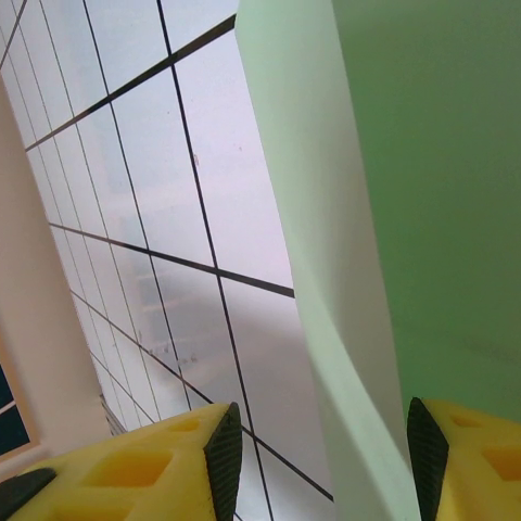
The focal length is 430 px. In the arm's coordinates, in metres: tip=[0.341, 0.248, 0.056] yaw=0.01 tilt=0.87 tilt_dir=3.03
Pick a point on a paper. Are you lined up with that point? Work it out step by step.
Paper: pixel (457, 217)
Spot straight below the gripper: (444, 349)
Offset right in the picture: about 0.000 m
Offset up in the picture: about 0.038 m
Picture right, in the arm's axes = (cos(yaw), sin(yaw)) = (cos(0.01), sin(0.01)) = (1.000, 0.010)
Picture up, in the arm's axes = (-sin(yaw), cos(yaw)) = (-0.010, 1.000)
Move = offset right * picture right + offset up * picture up = 0.000 * (1.000, 0.010) + 0.038 * (-0.010, 1.000) = (0.000, 0.038) m
New position = tip + move = (0.341, 0.248) + (0.000, 0.038) = (0.341, 0.286) m
Length of the move = sqrt(0.000^2 + 0.038^2) = 0.038 m
Lined up (within 0.02 m)? 0.038 >= 0.02, so no
